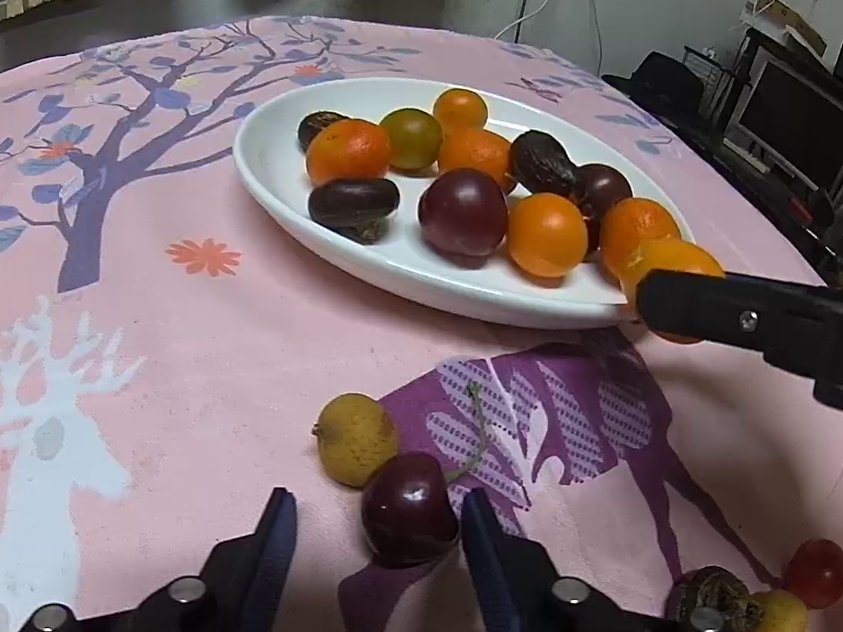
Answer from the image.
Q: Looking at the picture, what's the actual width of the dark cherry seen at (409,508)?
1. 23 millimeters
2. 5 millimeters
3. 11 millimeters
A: 1
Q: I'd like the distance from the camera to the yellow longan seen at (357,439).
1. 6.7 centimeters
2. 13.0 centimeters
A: 2
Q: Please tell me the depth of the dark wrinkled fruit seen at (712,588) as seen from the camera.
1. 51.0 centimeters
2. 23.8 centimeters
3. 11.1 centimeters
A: 3
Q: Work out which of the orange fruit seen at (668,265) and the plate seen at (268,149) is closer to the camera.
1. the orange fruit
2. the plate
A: 1
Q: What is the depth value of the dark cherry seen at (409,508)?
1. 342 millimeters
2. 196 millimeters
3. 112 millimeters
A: 3
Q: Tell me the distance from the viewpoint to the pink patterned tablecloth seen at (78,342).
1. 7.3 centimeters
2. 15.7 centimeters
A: 2
